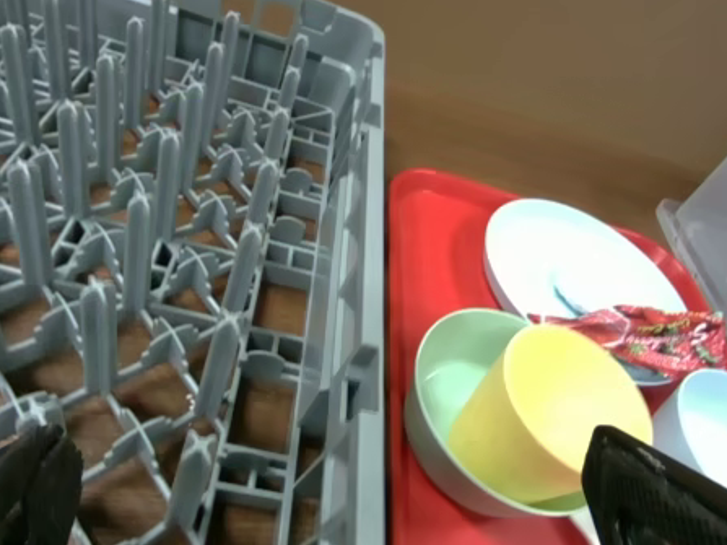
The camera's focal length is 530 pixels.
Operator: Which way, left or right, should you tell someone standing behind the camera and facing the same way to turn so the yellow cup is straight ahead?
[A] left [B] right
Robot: [B] right
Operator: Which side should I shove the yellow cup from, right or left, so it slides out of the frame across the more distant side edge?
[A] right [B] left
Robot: [A] right
